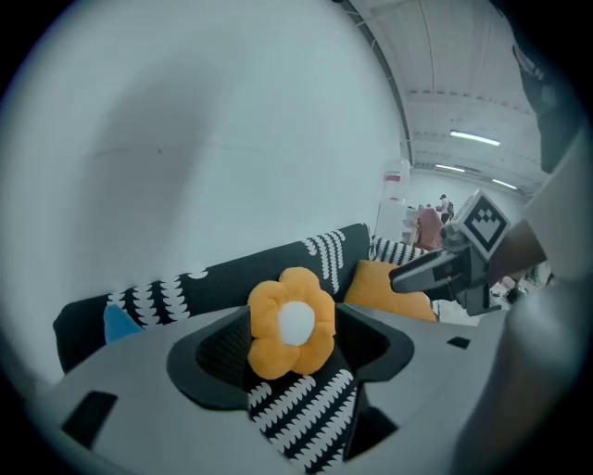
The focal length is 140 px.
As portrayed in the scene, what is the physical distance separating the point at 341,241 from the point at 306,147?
46.0 cm

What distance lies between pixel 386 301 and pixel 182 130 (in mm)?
751

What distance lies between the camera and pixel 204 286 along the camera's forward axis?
11.13 inches

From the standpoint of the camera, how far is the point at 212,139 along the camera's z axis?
255 millimetres

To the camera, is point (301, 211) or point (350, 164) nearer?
point (301, 211)

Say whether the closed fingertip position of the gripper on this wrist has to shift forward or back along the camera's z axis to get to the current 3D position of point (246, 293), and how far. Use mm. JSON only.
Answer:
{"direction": "forward", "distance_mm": 238}

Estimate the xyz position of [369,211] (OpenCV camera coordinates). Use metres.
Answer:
(0.678, -0.237, 1.133)

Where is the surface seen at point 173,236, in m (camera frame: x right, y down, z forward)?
(-0.260, -0.004, 0.253)

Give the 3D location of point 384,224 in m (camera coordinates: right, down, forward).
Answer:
(1.008, -0.151, 1.360)

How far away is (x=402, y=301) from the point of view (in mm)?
391

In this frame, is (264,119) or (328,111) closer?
(264,119)

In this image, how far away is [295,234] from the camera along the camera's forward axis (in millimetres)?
527

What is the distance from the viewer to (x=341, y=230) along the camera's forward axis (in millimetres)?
736

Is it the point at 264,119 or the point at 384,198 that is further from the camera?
the point at 384,198

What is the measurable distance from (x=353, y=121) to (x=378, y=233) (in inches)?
46.34

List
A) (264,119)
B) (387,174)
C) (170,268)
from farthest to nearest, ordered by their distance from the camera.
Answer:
(387,174)
(264,119)
(170,268)

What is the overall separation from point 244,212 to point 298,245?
23.1cm

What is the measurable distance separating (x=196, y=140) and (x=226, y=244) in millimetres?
259

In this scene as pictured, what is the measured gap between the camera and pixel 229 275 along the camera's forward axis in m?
0.330

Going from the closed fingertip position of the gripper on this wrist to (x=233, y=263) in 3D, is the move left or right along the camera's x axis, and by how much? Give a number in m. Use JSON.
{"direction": "left", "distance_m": 0.166}

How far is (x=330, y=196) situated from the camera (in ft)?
2.092

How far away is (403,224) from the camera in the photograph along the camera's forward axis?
122.5 centimetres

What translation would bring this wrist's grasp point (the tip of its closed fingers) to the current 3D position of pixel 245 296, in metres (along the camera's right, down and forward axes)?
(-0.134, 0.102, 0.236)

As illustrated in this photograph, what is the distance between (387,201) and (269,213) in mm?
1428

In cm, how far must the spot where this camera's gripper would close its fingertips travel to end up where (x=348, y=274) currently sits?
70.8

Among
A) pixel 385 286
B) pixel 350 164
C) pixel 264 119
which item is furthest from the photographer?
pixel 350 164

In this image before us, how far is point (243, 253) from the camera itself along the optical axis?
1.277 feet
